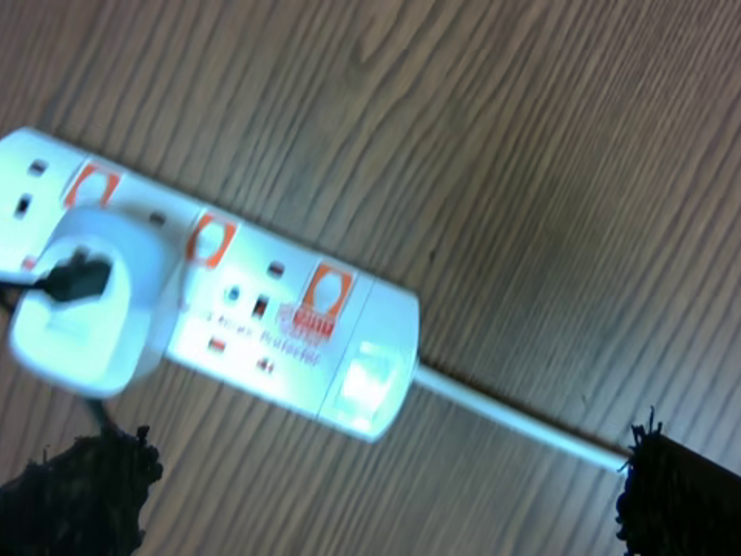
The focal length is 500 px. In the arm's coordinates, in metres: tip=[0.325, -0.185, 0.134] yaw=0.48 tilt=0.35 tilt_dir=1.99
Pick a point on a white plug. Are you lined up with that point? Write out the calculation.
White plug: pixel (90, 342)
Where the gripper would land: (387, 334)
Offset right in the image ~ -0.109 m
Offset up in the image ~ 0.003 m
Image right, in the arm's axes = (cos(yaw), sin(yaw)) = (cos(0.48), sin(0.48)) = (0.887, 0.462)
Image up, in the arm's axes = (-sin(yaw), cos(yaw)) = (-0.462, 0.887)
Move = offset right * image right + offset up * image up = -0.109 * (0.887, 0.462) + 0.003 * (-0.462, 0.887) = (-0.098, -0.048) m
Goal = tip + move = (0.325, -0.185) + (-0.098, -0.048) = (0.227, -0.233) m
Distance to move = sqrt((-0.098)**2 + (-0.048)**2) = 0.109 m
Lined up (within 0.02 m)? 0.109 >= 0.02, so no
